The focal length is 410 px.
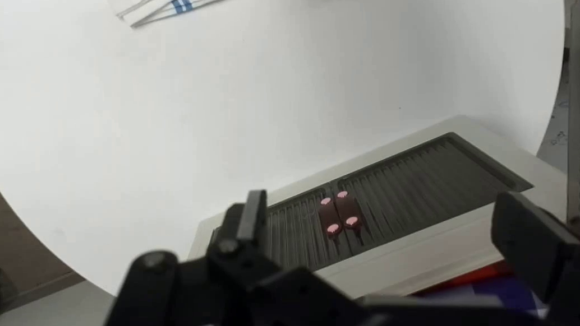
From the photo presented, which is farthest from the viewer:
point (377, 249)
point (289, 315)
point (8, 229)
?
point (8, 229)

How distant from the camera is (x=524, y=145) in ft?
2.251

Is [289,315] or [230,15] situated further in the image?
[230,15]

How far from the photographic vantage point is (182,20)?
605mm

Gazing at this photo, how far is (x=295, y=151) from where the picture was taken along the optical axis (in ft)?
2.242

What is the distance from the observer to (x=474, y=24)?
24.26 inches

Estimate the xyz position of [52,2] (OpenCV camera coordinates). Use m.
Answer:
(-0.339, -0.230, 0.596)

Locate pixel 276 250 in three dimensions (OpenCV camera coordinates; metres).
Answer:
(-0.017, 0.114, 0.537)

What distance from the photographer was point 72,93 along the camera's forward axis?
2.112 feet

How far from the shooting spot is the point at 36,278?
68.87 inches

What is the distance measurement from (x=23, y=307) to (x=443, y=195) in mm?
1816

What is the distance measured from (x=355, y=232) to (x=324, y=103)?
0.246m

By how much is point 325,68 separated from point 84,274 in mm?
570

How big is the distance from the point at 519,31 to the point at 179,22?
51.3cm

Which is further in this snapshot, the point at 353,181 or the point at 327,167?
the point at 327,167

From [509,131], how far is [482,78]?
10.7cm

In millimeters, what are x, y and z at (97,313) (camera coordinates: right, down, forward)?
(-619, 486, 1348)

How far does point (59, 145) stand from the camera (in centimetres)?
67.4

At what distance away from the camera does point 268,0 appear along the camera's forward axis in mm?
596

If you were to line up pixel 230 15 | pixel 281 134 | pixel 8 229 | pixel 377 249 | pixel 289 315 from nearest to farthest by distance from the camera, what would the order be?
pixel 289 315 → pixel 377 249 → pixel 230 15 → pixel 281 134 → pixel 8 229

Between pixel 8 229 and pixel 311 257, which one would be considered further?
pixel 8 229

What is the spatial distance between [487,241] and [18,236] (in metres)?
1.821

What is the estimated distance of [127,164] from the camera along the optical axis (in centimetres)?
68.7
